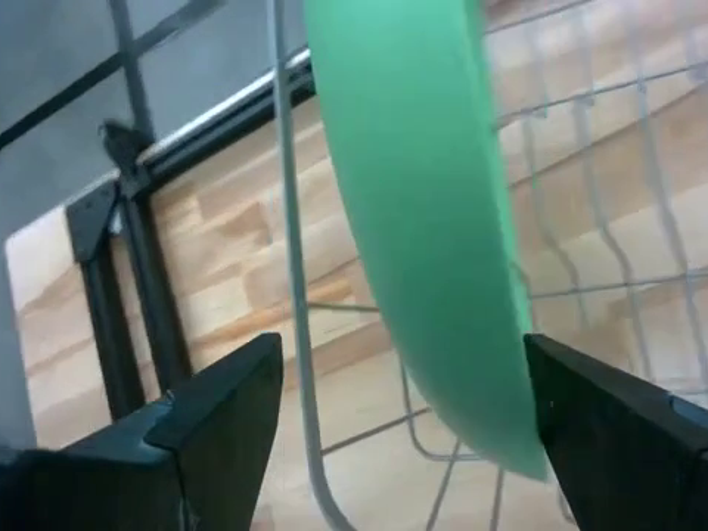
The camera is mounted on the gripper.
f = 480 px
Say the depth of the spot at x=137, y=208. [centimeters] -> About 40.9 centimetres
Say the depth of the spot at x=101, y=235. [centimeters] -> About 41.5 centimetres
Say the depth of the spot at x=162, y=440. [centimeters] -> About 6.0 centimetres
